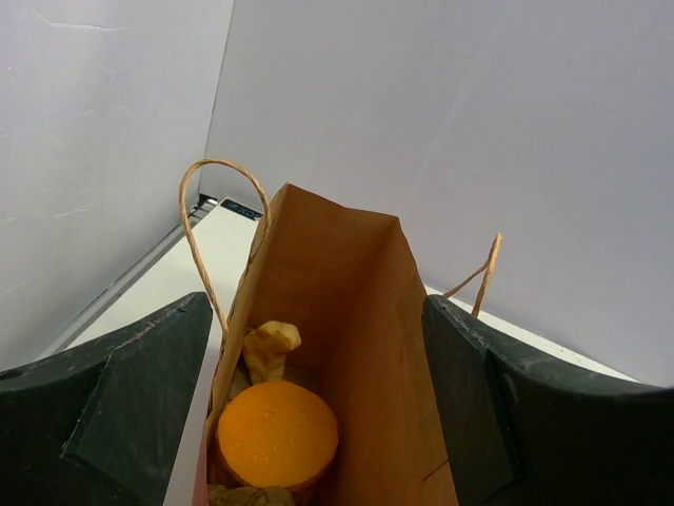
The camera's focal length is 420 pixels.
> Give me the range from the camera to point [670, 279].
73.2 cm
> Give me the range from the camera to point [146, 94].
49.9 cm
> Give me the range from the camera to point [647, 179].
64.9 cm
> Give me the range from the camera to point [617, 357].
84.8 cm
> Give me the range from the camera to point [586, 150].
64.4 cm
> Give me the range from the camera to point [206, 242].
69.6 cm
